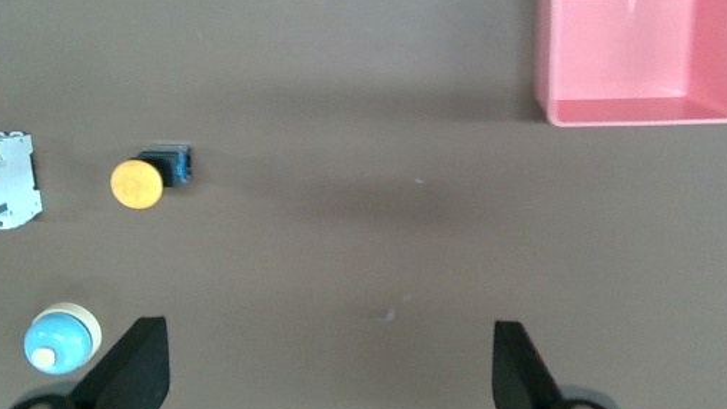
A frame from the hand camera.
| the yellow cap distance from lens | 16.7 inches |
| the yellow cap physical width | 1.6 inches |
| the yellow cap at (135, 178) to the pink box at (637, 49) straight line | 16.7 inches |
